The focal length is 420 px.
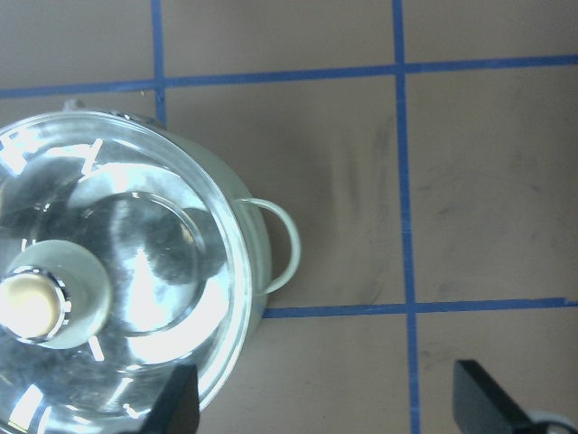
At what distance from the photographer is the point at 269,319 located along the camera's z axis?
427 millimetres

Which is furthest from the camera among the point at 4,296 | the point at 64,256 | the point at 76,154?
the point at 76,154

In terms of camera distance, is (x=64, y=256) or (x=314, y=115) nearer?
(x=64, y=256)

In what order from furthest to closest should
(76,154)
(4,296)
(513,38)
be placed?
(513,38) > (76,154) > (4,296)

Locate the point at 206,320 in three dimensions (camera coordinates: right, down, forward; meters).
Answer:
(-0.072, 0.087, 0.341)

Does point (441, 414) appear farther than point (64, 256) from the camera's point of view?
Yes

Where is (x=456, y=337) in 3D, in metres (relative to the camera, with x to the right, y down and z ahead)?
(0.164, 0.125, 0.422)

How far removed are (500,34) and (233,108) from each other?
0.903 feet

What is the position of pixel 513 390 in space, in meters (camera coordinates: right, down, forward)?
(0.222, 0.178, 0.421)

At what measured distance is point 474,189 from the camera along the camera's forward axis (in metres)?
0.417

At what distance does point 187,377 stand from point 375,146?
33.2cm

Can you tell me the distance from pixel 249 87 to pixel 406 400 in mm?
355

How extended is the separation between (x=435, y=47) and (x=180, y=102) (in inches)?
10.31

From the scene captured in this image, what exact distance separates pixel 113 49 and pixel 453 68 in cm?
34.4

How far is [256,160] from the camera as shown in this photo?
423 mm

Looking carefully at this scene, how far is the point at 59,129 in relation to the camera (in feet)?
1.019

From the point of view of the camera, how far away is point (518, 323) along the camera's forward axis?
41.9 cm

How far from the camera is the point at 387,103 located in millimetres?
417

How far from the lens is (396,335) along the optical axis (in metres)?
0.423

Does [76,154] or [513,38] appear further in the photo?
[513,38]

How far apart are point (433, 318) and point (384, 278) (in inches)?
2.53

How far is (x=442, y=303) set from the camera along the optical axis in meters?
0.421

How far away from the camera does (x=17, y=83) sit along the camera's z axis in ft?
1.408
